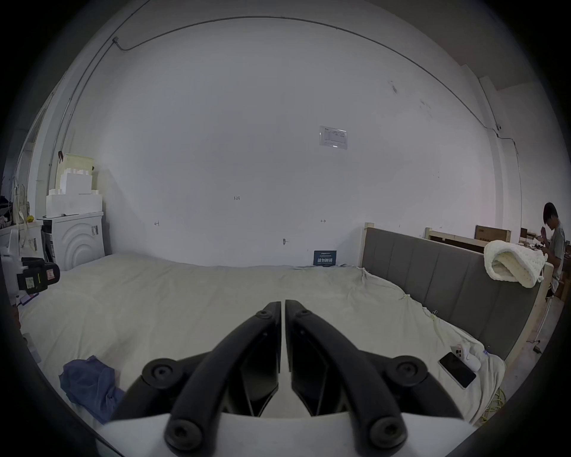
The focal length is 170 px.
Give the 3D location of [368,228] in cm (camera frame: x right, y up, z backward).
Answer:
(58.8, 0.6, -112.0)

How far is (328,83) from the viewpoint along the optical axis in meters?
1.051

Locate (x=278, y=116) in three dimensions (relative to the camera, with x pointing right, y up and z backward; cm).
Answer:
(-5.3, 82.0, -106.0)

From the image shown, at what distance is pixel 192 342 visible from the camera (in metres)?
0.383

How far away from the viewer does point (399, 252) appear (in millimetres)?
760

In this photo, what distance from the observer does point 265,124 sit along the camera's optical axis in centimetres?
105.8

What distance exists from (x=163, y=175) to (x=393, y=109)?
2091 millimetres

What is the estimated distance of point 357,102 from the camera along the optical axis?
3.598 ft

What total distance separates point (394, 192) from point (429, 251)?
84.1 cm

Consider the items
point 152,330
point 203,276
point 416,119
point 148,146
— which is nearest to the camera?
point 152,330

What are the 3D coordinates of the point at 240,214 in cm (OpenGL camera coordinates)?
(-30.8, 9.9, -112.0)

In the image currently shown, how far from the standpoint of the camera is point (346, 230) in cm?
122.1

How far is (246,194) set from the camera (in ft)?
3.641

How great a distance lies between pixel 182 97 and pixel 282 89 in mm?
826

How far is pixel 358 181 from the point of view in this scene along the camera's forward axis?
3.885 feet

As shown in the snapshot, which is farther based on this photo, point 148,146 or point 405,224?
point 405,224

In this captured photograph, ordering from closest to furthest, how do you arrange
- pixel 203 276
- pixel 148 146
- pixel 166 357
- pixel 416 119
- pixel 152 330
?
1. pixel 166 357
2. pixel 152 330
3. pixel 203 276
4. pixel 148 146
5. pixel 416 119

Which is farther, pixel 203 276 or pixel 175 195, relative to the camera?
pixel 175 195

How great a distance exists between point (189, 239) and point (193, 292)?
1.748 ft

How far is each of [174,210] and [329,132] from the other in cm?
128.2

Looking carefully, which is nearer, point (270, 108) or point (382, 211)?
point (270, 108)

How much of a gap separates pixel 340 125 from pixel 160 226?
1.588 m

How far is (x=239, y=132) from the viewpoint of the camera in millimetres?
1046
